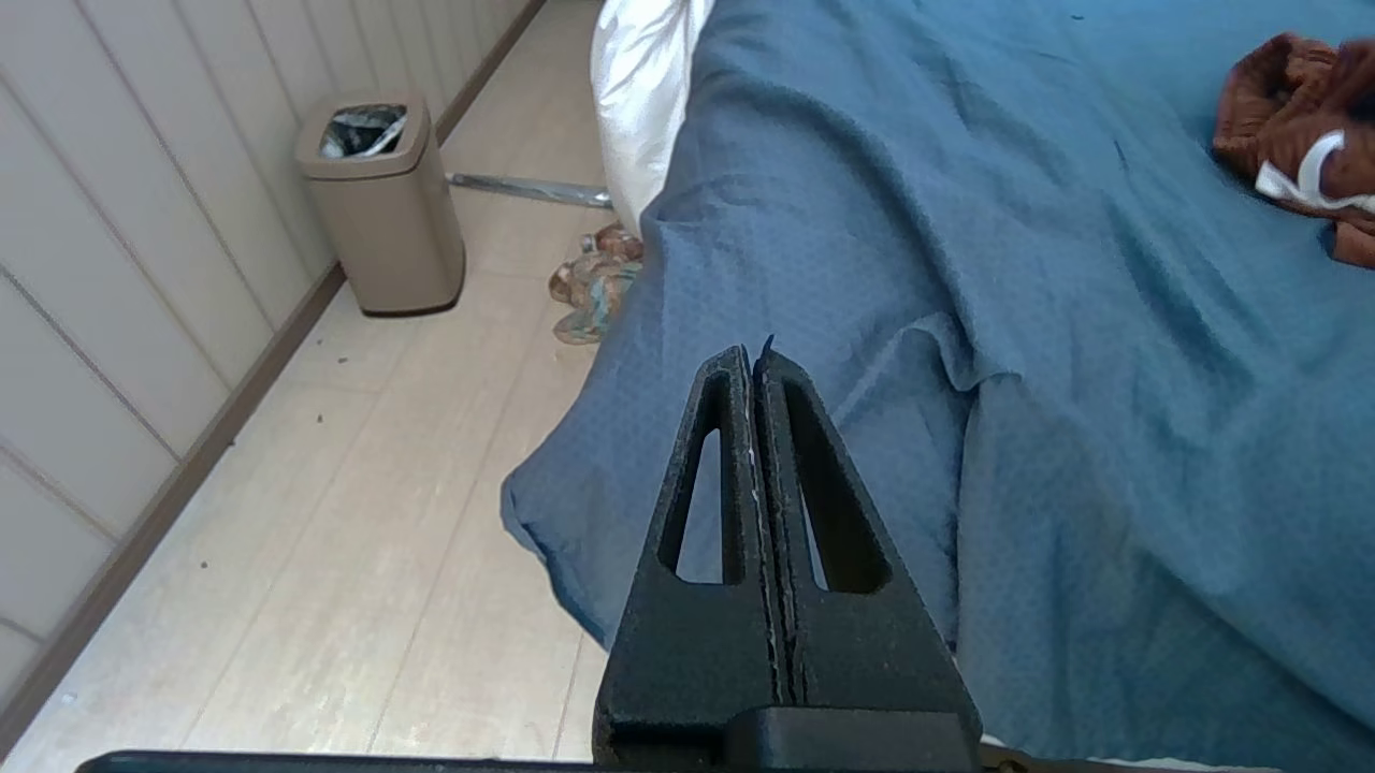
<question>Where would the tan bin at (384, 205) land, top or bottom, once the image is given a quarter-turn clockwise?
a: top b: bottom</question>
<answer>a</answer>
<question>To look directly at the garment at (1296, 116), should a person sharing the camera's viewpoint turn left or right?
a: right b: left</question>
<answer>a</answer>
